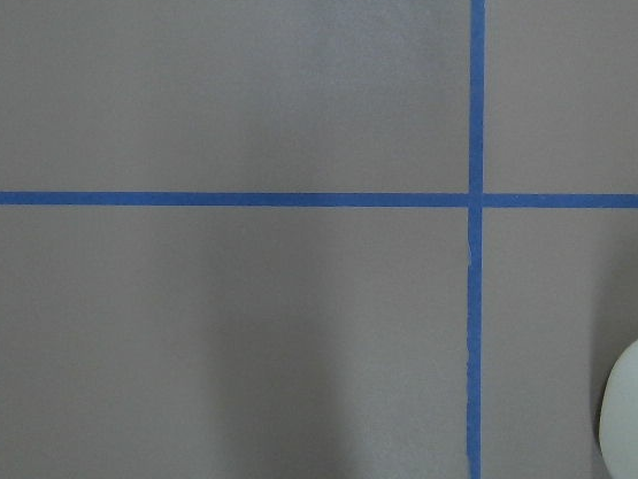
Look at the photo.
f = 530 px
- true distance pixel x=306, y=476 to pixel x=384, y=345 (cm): 11.0
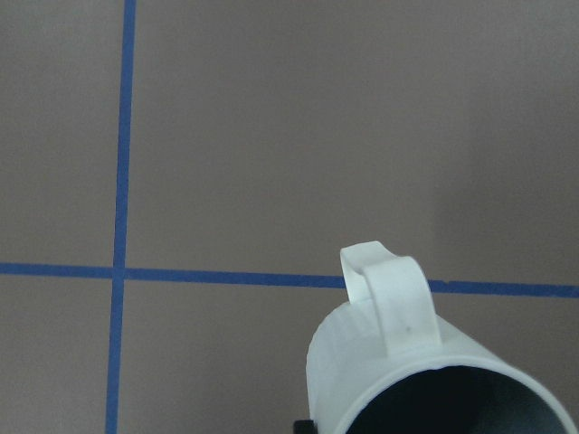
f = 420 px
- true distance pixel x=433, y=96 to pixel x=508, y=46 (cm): 7.2
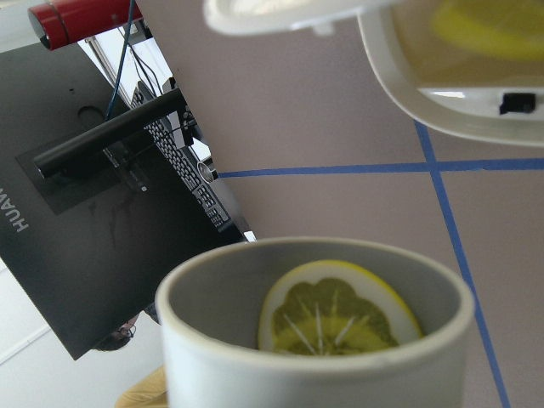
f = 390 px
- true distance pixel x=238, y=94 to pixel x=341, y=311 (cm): 43.1
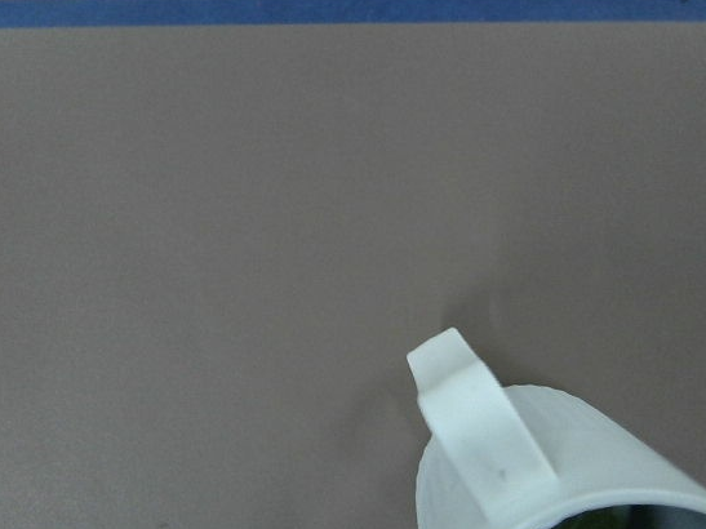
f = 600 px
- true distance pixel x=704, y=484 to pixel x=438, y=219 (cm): 13.5
